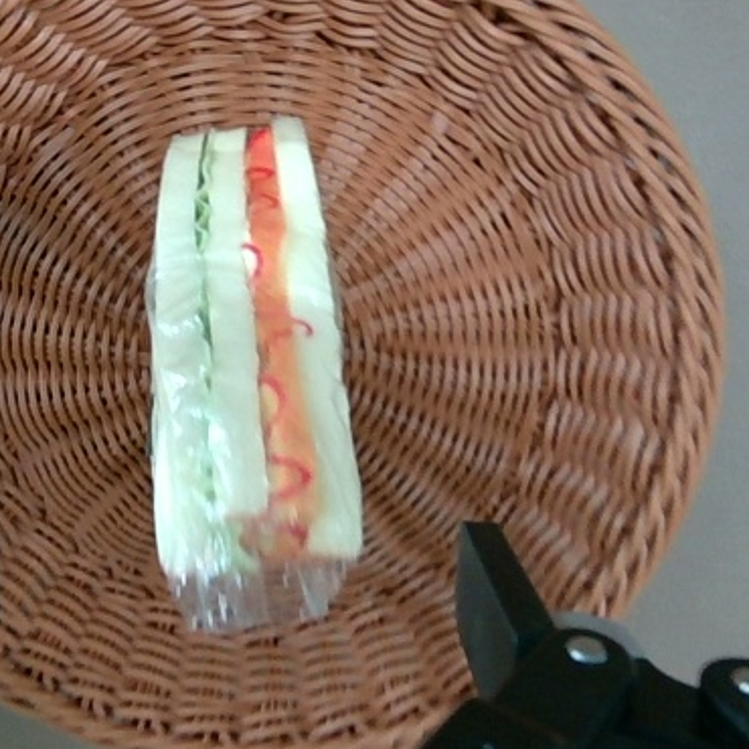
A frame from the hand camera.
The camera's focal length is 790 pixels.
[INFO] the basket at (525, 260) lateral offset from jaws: 0.098 m to the right
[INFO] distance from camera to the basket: 0.285 m
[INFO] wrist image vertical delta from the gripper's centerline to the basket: 0.039 m up
